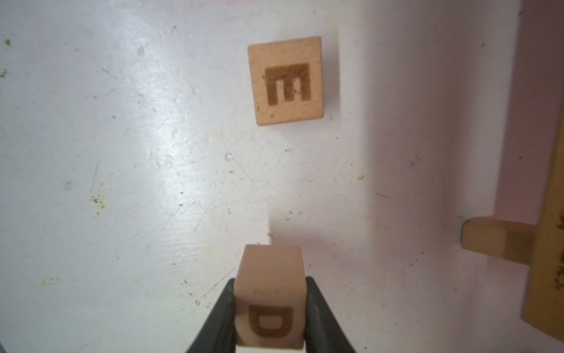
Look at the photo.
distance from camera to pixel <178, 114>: 11 centimetres.
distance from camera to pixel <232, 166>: 12 centimetres.
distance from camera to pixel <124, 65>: 11 centimetres.
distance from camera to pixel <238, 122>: 12 centimetres.
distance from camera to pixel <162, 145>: 12 centimetres.
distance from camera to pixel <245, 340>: 8 centimetres.
